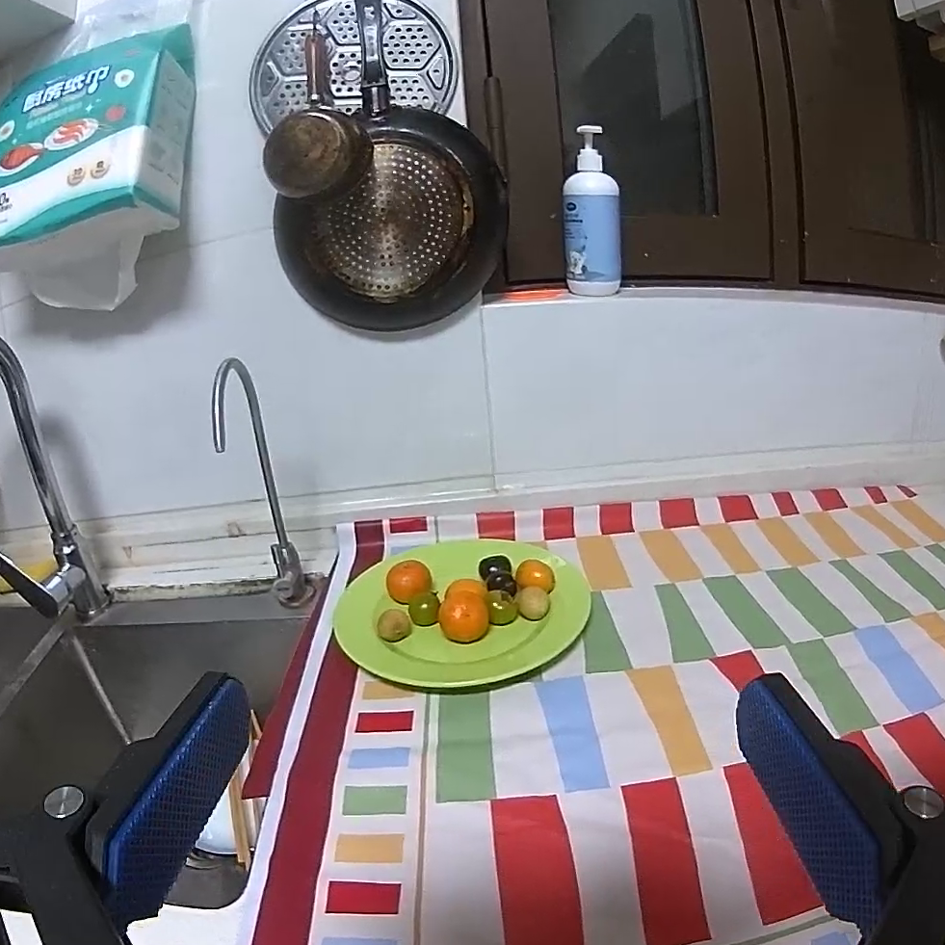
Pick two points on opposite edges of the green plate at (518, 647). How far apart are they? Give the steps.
True size ≈ 21.5 cm
Edges: (334, 625), (589, 605)
Size in the image = √((589 - 334)² + (625 - 605)²) = 256 px
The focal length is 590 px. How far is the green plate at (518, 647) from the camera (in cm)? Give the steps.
Distance from the camera = focal length × true size / size in the image = 590 × 21.5 / 256 = 49.6 cm
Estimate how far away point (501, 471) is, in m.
0.65
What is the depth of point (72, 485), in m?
0.61
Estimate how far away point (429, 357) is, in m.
0.59
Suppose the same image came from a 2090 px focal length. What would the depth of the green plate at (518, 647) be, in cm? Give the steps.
Distance from the camera = focal length × true size / size in the image = 2090 × 21.5 / 256 = 175.5 cm
